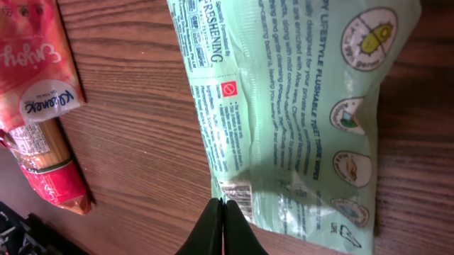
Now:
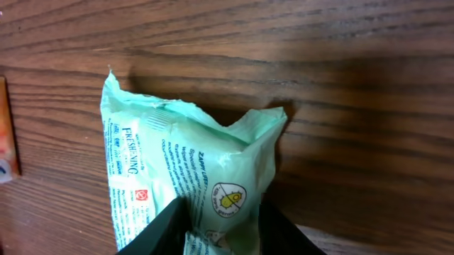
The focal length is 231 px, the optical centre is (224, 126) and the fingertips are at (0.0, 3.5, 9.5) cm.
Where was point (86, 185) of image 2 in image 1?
[147, 105]
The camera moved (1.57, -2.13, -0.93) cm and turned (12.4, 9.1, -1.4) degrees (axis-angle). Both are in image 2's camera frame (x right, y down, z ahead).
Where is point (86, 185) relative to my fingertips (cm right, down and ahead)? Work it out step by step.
Match in image 1: (147, 105)
Lens distortion: small
With the camera's turn undone = (147, 105) rotated by (-12.4, -9.1, 1.4) degrees = (103, 153)
Shift in y = 153 - 185 = -32 px
Pixels from centre = 153 - 126 = 27 px
Depth = (focal length * move down - pixels from centre * move ahead) / shift = (231 * (-2.13) - 27 * (-0.93)) / (-32) = (-492.03 - (-25.11)) / (-32) = -466.92 / (-32) = 14.6 cm
Right of the camera = (x - centre x) * depth / focal length = (86 - 224) * 14.6 / 231 = -8.7 cm
Down from the camera = (y - centre y) * depth / focal length = (185 - 126) * 14.6 / 231 = 3.7 cm
Offset = (right, down, depth) - fingertips = (-8.7, 3.7, 14.6) - (0.0, 3.5, 9.5) = (-8.7, 0.2, 5.1) cm
Between the fingers? no
